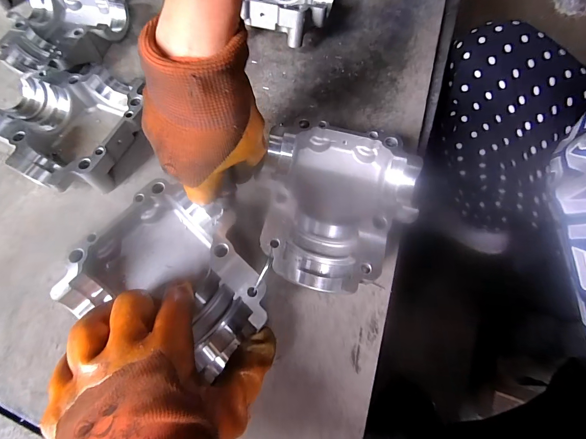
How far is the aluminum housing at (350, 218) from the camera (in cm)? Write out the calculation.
Opposite edges: (323, 122), (323, 292)
Physical size ≈ 15.1 cm
Size in pixels = 292 − 122 = 170 px
Focal length ≈ 320 px
Depth = focal length × physical size ÷ size in pixels = 320 × 15.1 ÷ 170 = 28.4 cm
